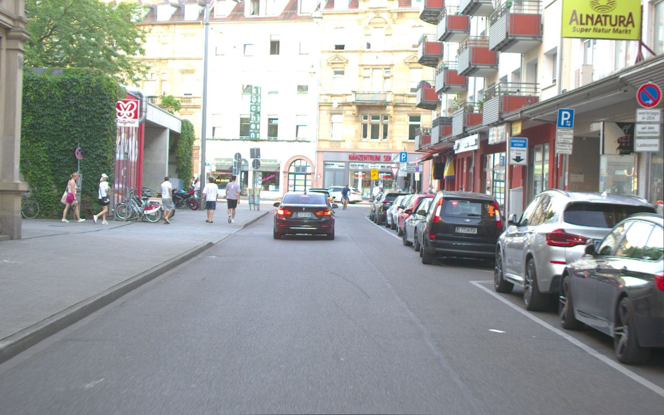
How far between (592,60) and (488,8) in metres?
16.7

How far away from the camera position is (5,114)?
25.4 m

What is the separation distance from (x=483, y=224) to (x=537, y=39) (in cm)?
1791

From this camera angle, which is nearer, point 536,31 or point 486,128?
point 536,31

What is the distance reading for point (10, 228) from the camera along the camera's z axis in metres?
25.6

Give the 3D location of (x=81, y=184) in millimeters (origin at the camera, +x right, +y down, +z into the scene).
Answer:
(-8638, -640, 41286)

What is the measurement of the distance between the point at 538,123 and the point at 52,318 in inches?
1165

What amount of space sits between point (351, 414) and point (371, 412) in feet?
0.52

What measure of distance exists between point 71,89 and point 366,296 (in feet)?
94.5

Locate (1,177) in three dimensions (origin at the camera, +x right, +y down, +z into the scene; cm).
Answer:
(-704, -55, 2543)

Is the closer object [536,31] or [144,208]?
[536,31]

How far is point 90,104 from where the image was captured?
1705 inches

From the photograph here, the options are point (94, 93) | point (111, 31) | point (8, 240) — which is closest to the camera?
point (8, 240)

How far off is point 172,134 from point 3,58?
3648cm

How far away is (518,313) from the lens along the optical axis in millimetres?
15805

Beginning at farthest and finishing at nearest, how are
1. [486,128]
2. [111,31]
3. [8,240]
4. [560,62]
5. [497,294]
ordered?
[111,31]
[486,128]
[560,62]
[8,240]
[497,294]

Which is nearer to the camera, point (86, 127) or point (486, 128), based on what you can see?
point (86, 127)

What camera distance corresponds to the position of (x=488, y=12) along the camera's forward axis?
5295 centimetres

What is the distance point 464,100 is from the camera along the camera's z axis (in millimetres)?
60839

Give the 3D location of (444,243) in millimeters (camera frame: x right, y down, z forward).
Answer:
(2381, 828, 24605)

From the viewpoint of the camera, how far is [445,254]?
81.9ft

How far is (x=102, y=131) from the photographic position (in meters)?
43.4

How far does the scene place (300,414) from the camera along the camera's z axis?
8105 mm
